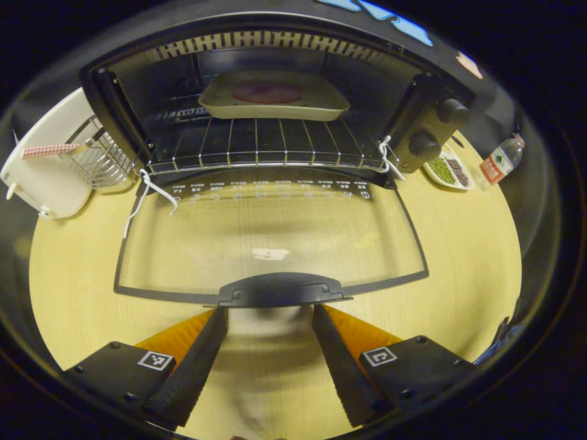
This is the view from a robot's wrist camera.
Q1. Tell me how far into the scene pixel (396, 208) sits, measured from the camera. (in centimeters) Return JSON.
A1. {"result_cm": 23.0}

Q2. Give me the depth of pixel (419, 291). (in centimeters) Return JSON.
A2. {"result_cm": 17.8}

Q3. How distant is pixel (292, 220) from pixel (419, 291) in centimeters? Return JSON.
A3. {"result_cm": 17.7}

Q4. Between pixel (339, 185) and pixel (412, 146), what's closest to the camera? Return JSON.
A4. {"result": "pixel (412, 146)"}

Q5. I want to know how far pixel (240, 190) is from the camera. (in centimeters) Return JSON.
A5. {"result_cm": 20.9}

Q6. quick q: pixel (292, 220) under 10cm from the cam? Return JSON.
A6. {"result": false}

Q7. Measure pixel (240, 190) to pixel (396, 208), straight line. (in centimeters) Return JSON.
A7. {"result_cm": 19.6}

Q8. dist pixel (339, 185) to pixel (412, 146) in centimeters? Return JSON.
A8. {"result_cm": 10.7}

